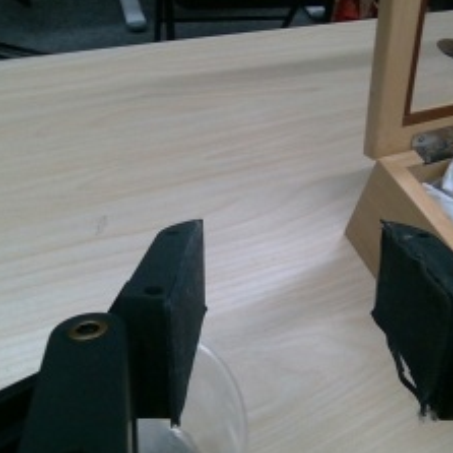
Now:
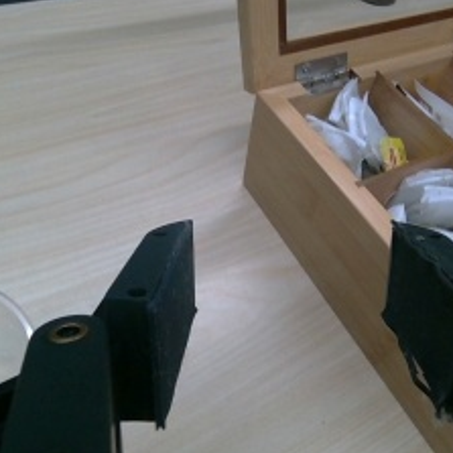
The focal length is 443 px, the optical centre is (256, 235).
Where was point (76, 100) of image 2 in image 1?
[189, 142]
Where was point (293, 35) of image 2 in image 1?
[414, 108]
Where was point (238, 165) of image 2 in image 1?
[338, 215]
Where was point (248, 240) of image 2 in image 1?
[352, 289]
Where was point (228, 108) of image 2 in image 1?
[326, 158]
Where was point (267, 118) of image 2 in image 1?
[385, 183]
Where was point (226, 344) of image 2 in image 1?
[336, 387]
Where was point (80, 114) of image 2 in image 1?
[194, 156]
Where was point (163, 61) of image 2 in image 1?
[265, 108]
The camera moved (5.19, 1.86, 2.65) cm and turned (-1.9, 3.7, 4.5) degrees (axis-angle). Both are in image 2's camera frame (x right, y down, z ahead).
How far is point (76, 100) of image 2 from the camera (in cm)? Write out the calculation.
Same point in image 1: (189, 142)
Lens distortion: small
Corrected for the turn = (189, 142) rotated by (1.9, -3.7, -4.5) degrees = (151, 132)
Disparity in x = 151 − 76 = 75 px
Pixels from centre = 151 − 256 = -105 px
Depth = (focal length × move right − pixels from centre × move ahead) ÷ disparity = (443 × 5.19 − (-105) × 2.65) ÷ 75 = (2299.17 − (-278.25)) ÷ 75 = 2577.42 ÷ 75 = 34.4 cm
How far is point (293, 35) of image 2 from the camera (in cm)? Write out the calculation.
Same point in image 1: (414, 108)
Lens distortion: small
Corrected for the turn = (414, 108) rotated by (1.9, -3.7, -4.5) degrees = (373, 84)
Disparity in x = 373 − 293 = 80 px
Pixels from centre = 373 − 256 = 117 px
Depth = (focal length × move right − pixels from centre × move ahead) ÷ disparity = (443 × 5.19 − 117 × 2.65) ÷ 80 = (2299.17 − 310.05) ÷ 80 = 1989.12 ÷ 80 = 24.9 cm
